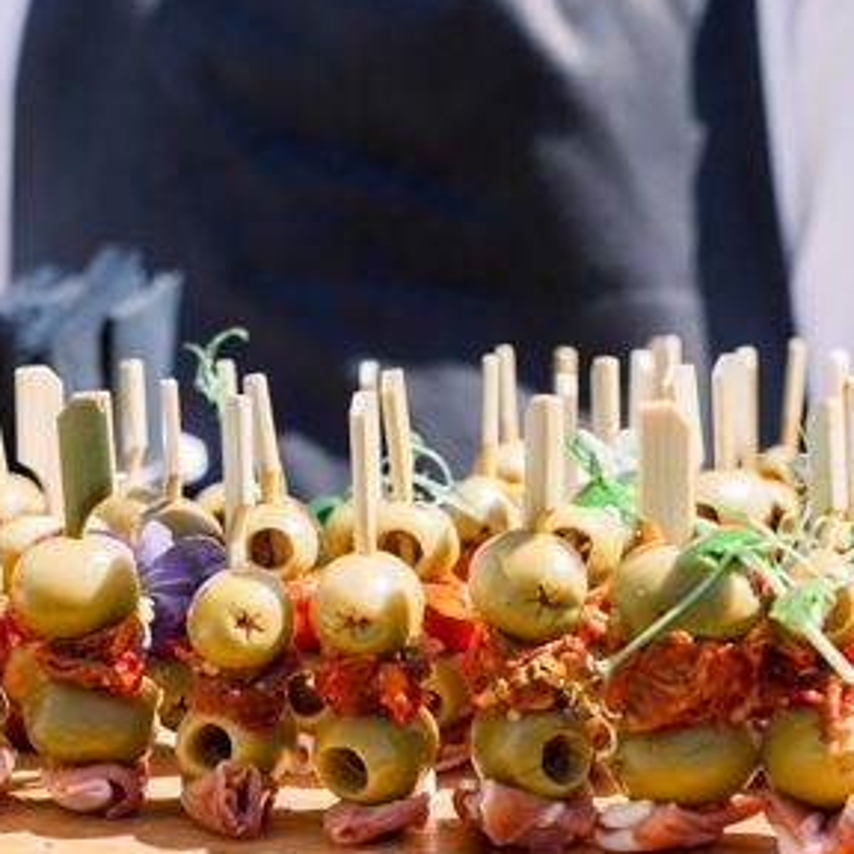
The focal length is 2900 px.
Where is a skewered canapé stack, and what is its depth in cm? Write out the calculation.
Position in the image: (532, 668)
Opposite edges: (526, 846), (544, 395)
Size in the image = sqrt((544 - 526)**2 + (846 - 395)**2) = 451 px
True size ~ 9.5 cm
Distance from the camera = focal length * true size / size in the image = 2900 * 9.5 / 451 = 61.1 cm
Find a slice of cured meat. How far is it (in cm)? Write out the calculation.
Position in the image: (668, 825)
Opposite edges: (597, 831), (754, 811)
Size in the image = sqrt((754 - 597)**2 + (831 - 811)**2) = 158 px
True size ~ 3.3 cm
Distance from the camera = focal length * true size / size in the image = 2900 * 3.3 / 158 = 60.6 cm
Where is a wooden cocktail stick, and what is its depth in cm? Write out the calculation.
Position in the image: (366, 469)
Opposite edges: (363, 550), (366, 389)
Size in the image = sqrt((366 - 363)**2 + (550 - 389)**2) = 161 px
True size ~ 3.4 cm
Distance from the camera = focal length * true size / size in the image = 2900 * 3.4 / 161 = 61.2 cm
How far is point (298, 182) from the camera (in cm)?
81.4
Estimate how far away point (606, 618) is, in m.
0.61
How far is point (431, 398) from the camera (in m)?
0.81
